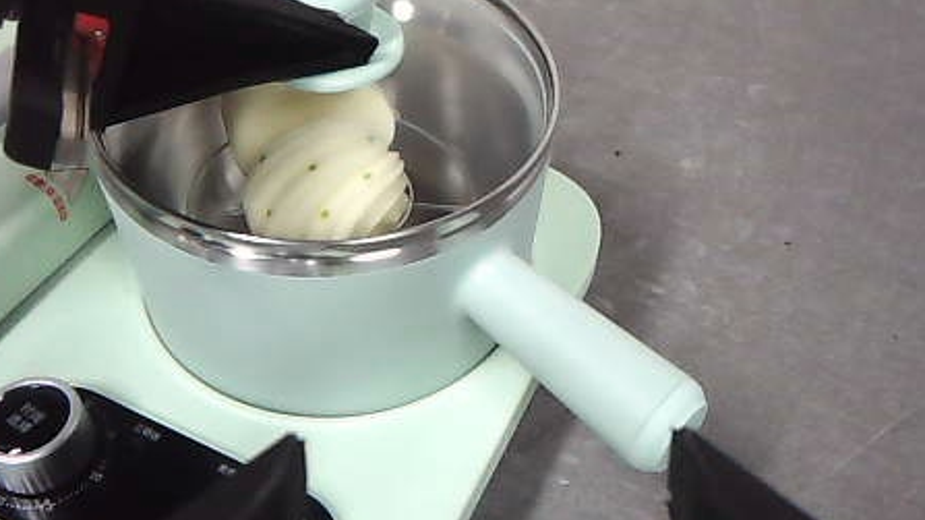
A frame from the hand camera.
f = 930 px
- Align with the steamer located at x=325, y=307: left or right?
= left
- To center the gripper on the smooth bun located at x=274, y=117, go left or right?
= left
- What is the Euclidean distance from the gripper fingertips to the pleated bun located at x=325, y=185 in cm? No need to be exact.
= 20
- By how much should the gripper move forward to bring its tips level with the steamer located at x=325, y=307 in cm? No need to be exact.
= 15
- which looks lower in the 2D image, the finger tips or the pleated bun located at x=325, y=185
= the finger tips
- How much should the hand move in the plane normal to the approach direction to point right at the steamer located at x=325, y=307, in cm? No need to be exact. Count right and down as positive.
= [-5, 5]
